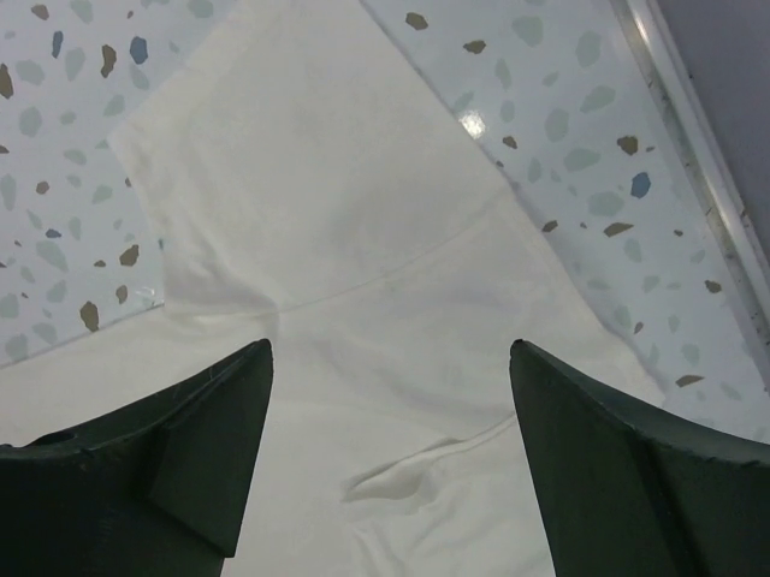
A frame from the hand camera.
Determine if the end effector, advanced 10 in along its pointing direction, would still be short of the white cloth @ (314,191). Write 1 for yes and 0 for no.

0

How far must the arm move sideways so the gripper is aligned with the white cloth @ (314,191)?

Around 2.0 in to the left.

